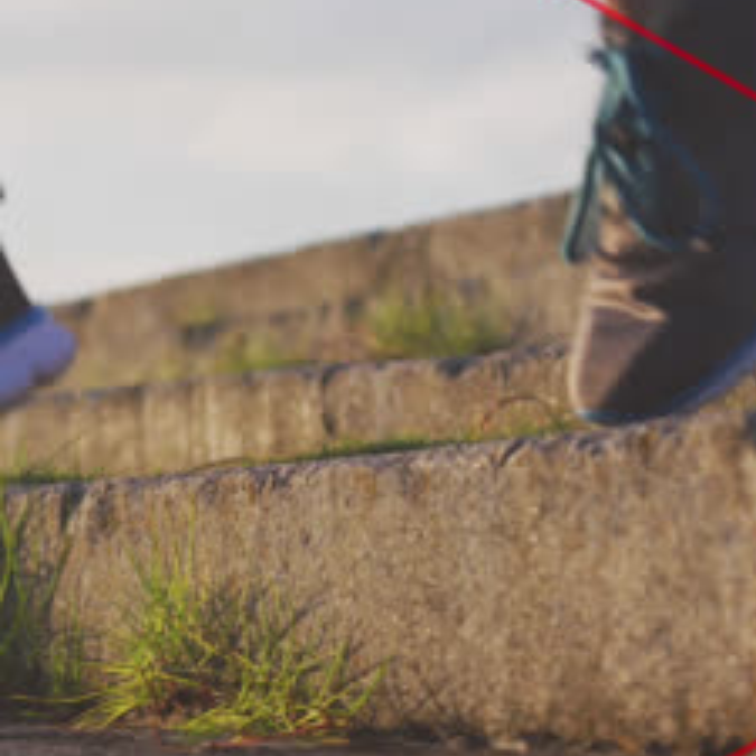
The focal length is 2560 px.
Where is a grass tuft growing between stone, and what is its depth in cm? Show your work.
Position in the image: (223, 663)
Edge pixels: (112, 643), (371, 693)
Span in the image = sqrt((371 - 112)^2 + (693 - 643)^2) = 264 px
Actual span ≈ 11.0 cm
Distance from the camera = focal length * actual span / span in the image = 2560 * 11.0 / 264 = 106.7 cm
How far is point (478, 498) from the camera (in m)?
0.975
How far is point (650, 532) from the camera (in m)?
0.924
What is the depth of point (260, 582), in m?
1.059
